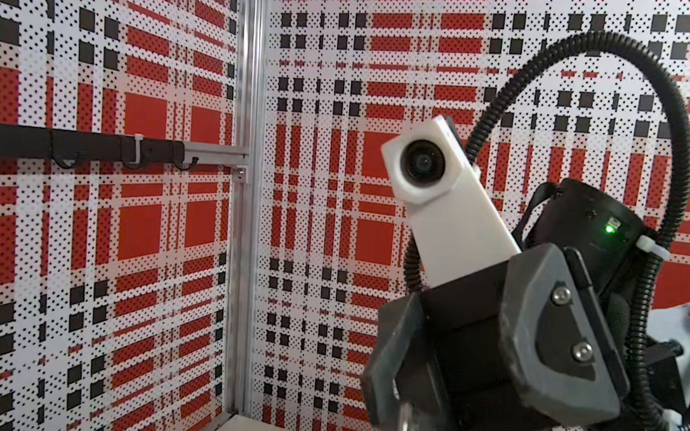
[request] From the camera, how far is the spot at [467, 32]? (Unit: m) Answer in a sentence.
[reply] The distance from the camera to the spot at [467, 32] is 0.659 m.
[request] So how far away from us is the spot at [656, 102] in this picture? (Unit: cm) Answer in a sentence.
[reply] The spot at [656, 102] has a depth from the camera of 56.0 cm.
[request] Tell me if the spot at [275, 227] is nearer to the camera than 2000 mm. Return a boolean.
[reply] True
